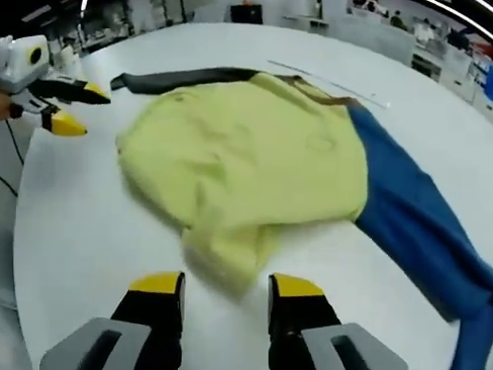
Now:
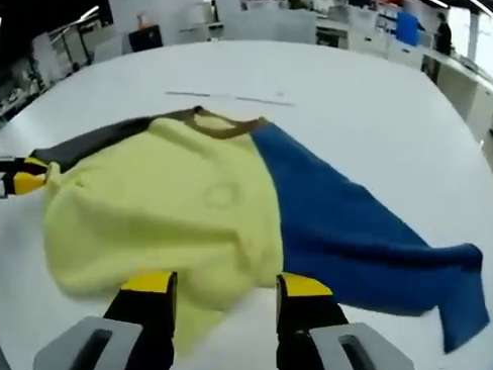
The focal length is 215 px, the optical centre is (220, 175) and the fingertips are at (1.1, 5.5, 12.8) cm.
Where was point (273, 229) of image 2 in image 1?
[361, 179]
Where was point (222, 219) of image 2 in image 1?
[321, 161]
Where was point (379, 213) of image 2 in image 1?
[440, 201]
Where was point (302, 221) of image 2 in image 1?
[384, 183]
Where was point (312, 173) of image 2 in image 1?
[395, 155]
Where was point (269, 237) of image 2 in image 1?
[357, 184]
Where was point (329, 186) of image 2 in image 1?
[408, 170]
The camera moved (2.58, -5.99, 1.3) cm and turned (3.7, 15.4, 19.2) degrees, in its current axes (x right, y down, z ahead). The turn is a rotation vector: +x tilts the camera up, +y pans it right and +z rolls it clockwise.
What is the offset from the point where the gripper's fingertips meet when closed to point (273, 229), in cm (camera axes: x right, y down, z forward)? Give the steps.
Match in image 1: (361, 179)
Lens distortion: too large to triangulate
Depth by eye ≈ 17.3 cm
Right of the camera ≈ 4.4 cm
Down from the camera ≈ 4.6 cm
From the fingertips = (right, down, depth) − fingertips = (4.4, 4.6, 17.3) − (1.1, 5.5, 12.8) = (3.3, -0.9, 4.5) cm
Between the fingers? no
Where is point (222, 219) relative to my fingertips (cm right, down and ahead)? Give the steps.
Match in image 1: (321, 161)
Lens distortion: small
Corrected for the turn = (321, 161) rotated by (-3.7, -15.4, -19.2) degrees = (251, 155)
Disparity in y = 155 − 219 = -64 px
Pixels from centre = 155 − 175 = -20 px
Depth = (focal length × move down − pixels from centre × move ahead) ÷ disparity = (215 × (-5.99) − (-20) × 1.3) ÷ (-64) = (-1287.85 − (-26)) ÷ (-64) = -1261.85 ÷ (-64) = 19.7 cm
Right of the camera = (x − centre x) × depth ÷ focal length = (222 − 220) × 19.7 ÷ 215 = 0.2 cm
Down from the camera = (y − centre y) × depth ÷ focal length = (219 − 175) × 19.7 ÷ 215 = 4.0 cm
From the fingertips = (right, down, depth) − fingertips = (0.2, 4.0, 19.7) − (1.1, 5.5, 12.8) = (-0.9, -1.5, 6.9) cm
Between the fingers? no
